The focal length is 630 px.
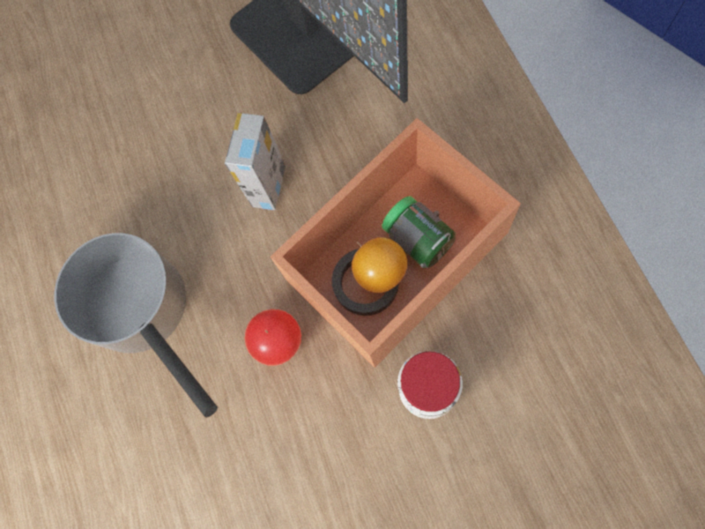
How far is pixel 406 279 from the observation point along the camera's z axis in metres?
0.99

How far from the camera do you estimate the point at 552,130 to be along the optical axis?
104.2 centimetres

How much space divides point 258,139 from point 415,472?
0.53 m

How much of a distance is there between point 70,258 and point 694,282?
1.62 meters

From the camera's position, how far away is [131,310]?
1011mm

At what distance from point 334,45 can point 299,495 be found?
0.75 m

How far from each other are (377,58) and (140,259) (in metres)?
0.50

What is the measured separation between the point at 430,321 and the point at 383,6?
455 millimetres

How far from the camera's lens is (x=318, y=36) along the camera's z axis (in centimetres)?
112.6

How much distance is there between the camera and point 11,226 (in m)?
1.08

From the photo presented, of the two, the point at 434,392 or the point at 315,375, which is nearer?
the point at 434,392

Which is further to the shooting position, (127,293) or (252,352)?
(127,293)

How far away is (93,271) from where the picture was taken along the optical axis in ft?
3.32

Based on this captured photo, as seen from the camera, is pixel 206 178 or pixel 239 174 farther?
pixel 206 178

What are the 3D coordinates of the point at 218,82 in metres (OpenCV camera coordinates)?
(-0.239, -0.326, 1.128)

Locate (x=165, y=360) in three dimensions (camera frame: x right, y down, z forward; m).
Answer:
(-0.261, 0.133, 0.877)

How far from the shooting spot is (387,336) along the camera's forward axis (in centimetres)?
84.4

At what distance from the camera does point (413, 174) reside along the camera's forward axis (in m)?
1.04

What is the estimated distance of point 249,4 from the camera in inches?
45.65

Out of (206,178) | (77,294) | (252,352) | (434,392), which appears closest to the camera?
(434,392)

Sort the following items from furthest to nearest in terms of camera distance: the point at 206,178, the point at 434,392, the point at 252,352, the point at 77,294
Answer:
the point at 206,178
the point at 77,294
the point at 252,352
the point at 434,392

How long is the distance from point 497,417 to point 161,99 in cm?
78.8

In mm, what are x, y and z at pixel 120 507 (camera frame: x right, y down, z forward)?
(-342, 358, 927)
